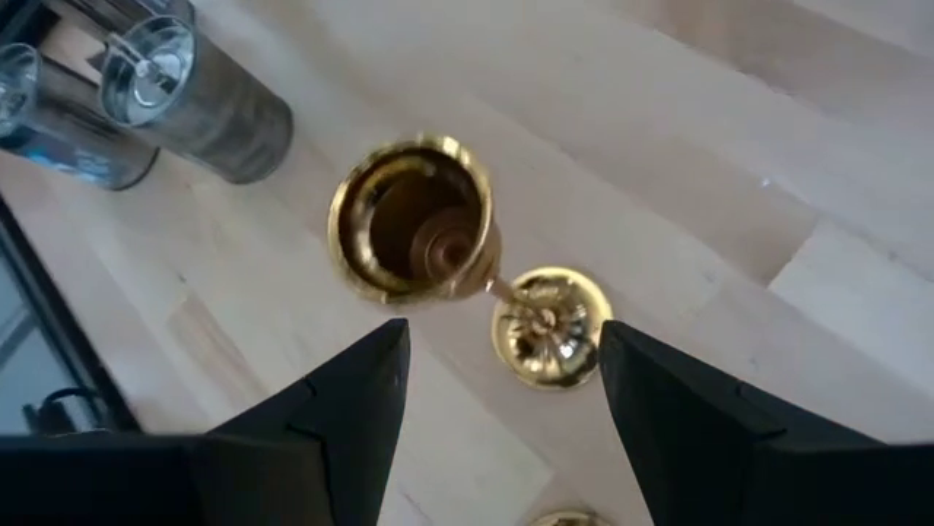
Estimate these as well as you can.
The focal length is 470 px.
1. Checking alignment with the gold holder @ [413, 233]: does the arm go left or right?
Compared with the jaws, the gold holder @ [413, 233] is off to the left.
2. wrist camera vertical offset from the tool axis to the gold holder @ [413, 233]
In the end effector frame, the vertical misalignment between the approach axis and the gold holder @ [413, 233] is 1.0 in up.
